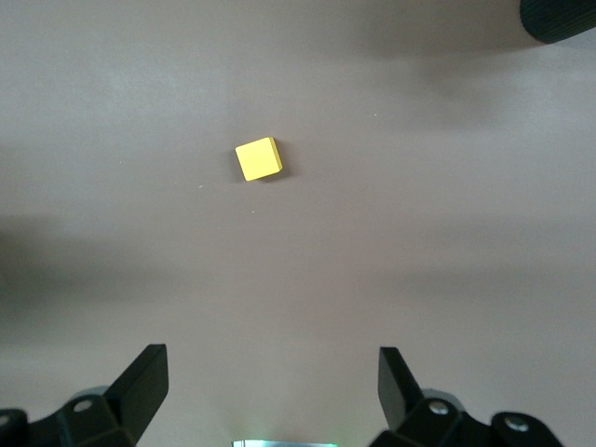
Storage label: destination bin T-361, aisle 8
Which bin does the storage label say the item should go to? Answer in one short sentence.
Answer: It should go to bin T-361.
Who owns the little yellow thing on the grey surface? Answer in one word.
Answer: Unknown
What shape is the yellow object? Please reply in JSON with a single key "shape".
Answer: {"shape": "cube"}
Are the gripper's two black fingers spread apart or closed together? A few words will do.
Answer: Open, spread wide apart
Depth reading at the block at pixel 258,159? I need it in inches. A rough figure will do.
Answer: The block at pixel 258,159 is at a depth of 20 inches.
